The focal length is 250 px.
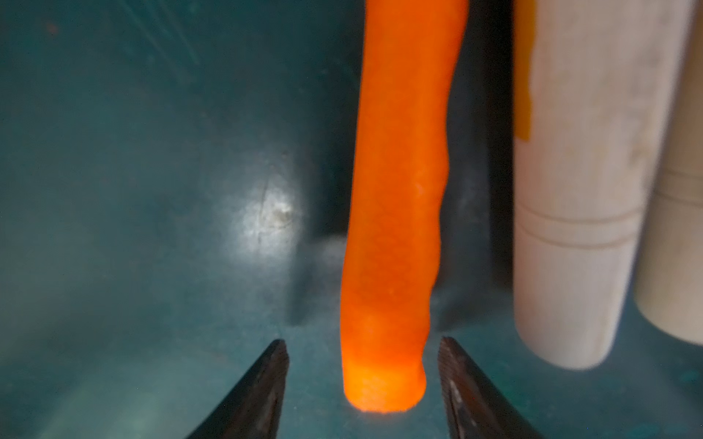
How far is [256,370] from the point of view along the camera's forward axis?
8.0 cm

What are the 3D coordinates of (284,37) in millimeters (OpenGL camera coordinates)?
(-15, 38, -55)

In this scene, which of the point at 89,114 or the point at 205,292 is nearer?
the point at 89,114

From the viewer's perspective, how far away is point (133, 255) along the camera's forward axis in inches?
3.47

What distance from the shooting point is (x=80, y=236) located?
8.5 centimetres

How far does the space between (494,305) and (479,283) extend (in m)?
0.01

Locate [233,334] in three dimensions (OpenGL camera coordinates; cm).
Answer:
(-5.2, -4.8, -10.7)

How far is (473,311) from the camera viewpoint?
0.09 m

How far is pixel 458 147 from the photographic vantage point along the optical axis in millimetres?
65

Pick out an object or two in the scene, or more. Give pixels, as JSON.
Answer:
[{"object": "orange-handled sickle", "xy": [395, 228]}]

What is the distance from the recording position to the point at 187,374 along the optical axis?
0.410 ft

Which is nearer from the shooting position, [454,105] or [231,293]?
[454,105]

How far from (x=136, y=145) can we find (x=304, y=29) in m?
0.06

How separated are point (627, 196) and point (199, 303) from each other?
5.15 inches

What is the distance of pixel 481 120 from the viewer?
6.2 cm

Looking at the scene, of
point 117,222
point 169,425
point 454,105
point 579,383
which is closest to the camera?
point 454,105

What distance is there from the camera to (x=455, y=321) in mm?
97

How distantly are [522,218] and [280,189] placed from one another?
65 mm
